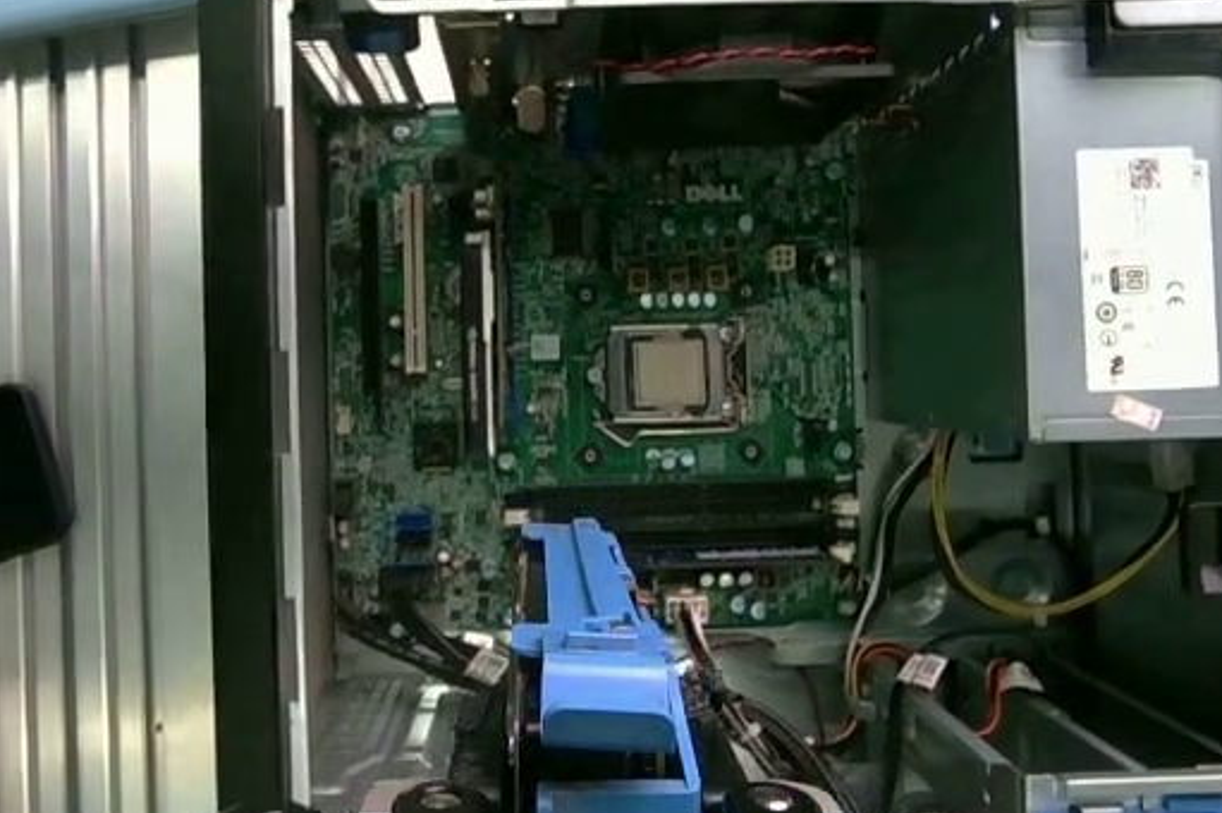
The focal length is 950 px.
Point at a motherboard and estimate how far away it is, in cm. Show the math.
Position in the image: (575, 333)
Endpoints: (332, 371), (855, 367)
Apparent size = √((855 - 332)² + (371 - 367)²) = 523 px
True size ≈ 24.5 cm
Distance from the camera = focal length × true size / apparent size = 950 × 24.5 / 523 = 44.5 cm
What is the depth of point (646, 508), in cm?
43.6
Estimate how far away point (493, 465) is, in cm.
44.0
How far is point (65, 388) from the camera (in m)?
0.459
